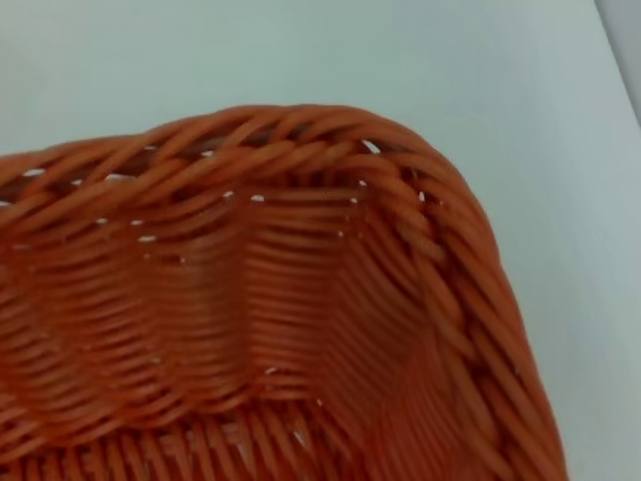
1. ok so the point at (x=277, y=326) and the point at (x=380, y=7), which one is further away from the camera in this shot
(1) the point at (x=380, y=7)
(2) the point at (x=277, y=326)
(1) the point at (x=380, y=7)
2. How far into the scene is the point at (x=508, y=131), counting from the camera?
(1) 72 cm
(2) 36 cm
(2) 36 cm
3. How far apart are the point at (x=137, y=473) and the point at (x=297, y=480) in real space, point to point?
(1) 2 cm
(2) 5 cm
(2) 5 cm
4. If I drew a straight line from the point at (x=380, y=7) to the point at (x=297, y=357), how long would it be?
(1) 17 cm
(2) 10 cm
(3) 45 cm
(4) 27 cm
(1) 17 cm
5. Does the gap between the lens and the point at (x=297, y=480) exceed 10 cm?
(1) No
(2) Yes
(2) Yes
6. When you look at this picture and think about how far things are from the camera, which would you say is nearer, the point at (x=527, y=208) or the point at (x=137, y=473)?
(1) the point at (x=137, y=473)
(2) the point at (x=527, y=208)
(1) the point at (x=137, y=473)
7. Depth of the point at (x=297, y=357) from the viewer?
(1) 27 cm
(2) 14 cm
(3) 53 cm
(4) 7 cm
(1) 27 cm
